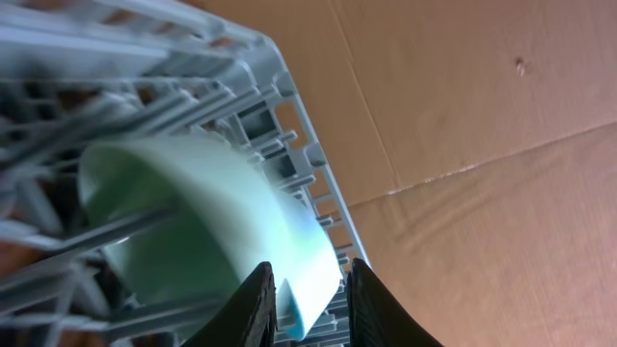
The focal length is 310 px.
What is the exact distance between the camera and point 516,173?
0.434m

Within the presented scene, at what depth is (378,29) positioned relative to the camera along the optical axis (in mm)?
419

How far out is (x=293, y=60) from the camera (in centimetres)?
45.6

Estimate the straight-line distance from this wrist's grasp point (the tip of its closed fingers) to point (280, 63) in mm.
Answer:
333

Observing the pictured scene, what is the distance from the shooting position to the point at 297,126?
42.1 cm

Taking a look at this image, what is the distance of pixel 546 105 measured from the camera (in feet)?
1.316

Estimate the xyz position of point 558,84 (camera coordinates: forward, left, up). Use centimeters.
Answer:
(39.1, -32.0, 11.1)

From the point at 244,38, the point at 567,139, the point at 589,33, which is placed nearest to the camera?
the point at 244,38

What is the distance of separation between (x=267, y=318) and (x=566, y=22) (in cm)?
48.5

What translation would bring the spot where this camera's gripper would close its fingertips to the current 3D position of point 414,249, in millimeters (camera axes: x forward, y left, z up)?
(410, -176, -90)

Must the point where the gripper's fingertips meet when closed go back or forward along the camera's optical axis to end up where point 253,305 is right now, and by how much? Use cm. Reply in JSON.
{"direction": "back", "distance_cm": 3.0}

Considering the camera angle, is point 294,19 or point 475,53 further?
point 294,19

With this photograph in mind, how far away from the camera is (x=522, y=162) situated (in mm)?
428

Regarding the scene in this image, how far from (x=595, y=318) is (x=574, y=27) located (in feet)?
1.387

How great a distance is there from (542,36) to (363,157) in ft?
0.874

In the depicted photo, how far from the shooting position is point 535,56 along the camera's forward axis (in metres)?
0.387

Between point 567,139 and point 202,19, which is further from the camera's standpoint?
point 567,139

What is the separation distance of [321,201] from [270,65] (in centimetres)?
18.6

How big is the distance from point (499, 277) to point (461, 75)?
31.7cm

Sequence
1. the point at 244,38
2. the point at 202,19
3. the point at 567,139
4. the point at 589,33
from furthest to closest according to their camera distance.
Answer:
1. the point at 567,139
2. the point at 589,33
3. the point at 244,38
4. the point at 202,19

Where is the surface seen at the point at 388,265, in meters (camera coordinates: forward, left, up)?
(0.523, -0.140, -0.157)

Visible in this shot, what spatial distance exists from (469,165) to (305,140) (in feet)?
0.783

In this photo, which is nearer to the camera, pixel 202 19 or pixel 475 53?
pixel 202 19

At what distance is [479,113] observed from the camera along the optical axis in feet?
1.384

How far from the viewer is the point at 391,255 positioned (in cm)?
51.7

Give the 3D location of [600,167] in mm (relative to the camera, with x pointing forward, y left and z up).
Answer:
(409, -389, 6)

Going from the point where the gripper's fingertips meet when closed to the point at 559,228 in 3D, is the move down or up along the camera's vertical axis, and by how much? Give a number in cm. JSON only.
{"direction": "down", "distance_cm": 4.7}
